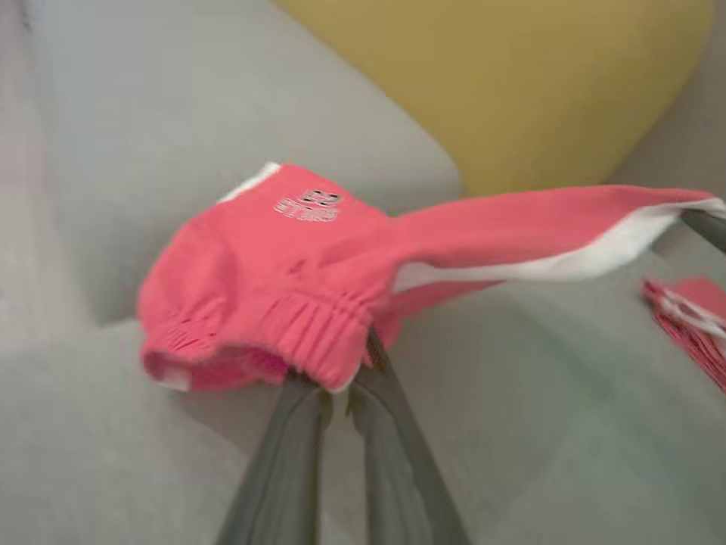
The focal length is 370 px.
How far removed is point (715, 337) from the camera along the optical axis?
0.384m

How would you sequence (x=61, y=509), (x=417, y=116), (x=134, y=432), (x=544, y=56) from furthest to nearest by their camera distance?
(x=417, y=116)
(x=544, y=56)
(x=134, y=432)
(x=61, y=509)

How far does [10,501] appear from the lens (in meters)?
0.142

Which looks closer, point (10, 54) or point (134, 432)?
point (134, 432)

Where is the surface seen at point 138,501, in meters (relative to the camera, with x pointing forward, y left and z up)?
(0.157, 0.104, -0.106)

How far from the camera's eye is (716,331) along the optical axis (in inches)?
15.11

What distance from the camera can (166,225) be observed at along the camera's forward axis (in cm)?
36.5

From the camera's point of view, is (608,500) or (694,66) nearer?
(608,500)

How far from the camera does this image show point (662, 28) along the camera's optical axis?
51.6 cm

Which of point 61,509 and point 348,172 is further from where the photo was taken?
point 348,172

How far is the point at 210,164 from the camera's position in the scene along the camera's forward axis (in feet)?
1.346

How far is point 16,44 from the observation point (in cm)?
114.4

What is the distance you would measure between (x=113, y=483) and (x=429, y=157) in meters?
0.595

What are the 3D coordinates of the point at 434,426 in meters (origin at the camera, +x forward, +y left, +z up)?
(0.230, -0.045, -0.096)

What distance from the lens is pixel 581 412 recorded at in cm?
27.4

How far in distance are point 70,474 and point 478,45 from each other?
0.740m

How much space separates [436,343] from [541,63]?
501mm

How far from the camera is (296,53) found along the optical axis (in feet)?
2.450

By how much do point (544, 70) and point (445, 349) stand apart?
0.497 meters

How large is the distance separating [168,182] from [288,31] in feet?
2.110

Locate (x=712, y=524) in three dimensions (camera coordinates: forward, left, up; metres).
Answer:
(0.247, -0.243, -0.174)

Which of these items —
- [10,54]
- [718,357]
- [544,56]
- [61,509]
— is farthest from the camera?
[10,54]

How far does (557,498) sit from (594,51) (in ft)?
1.851
